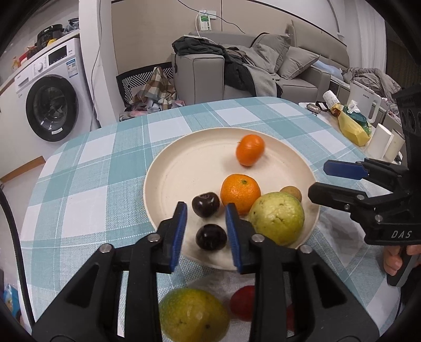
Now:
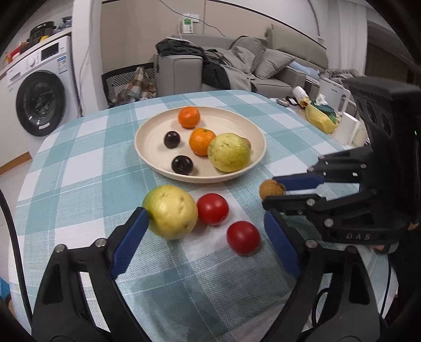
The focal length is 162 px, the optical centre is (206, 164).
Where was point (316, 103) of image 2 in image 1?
[348, 111]
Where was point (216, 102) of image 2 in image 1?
[247, 116]
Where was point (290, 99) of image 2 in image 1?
[320, 104]
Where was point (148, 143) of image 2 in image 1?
[163, 187]
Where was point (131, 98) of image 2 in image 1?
[149, 100]
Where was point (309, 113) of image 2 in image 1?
[342, 123]
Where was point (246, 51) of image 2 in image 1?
[269, 49]
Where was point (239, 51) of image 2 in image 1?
[261, 50]
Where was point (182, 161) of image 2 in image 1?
[212, 237]
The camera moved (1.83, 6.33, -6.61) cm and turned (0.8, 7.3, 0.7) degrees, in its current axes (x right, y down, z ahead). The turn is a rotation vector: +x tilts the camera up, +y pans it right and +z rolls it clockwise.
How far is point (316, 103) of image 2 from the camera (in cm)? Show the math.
In image 1: (348, 111)
Lens distortion: too large to triangulate
Estimated depth: about 60.7 cm
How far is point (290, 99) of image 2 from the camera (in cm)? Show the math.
In image 1: (320, 104)
Lens distortion: too large to triangulate
Estimated depth: about 75.8 cm
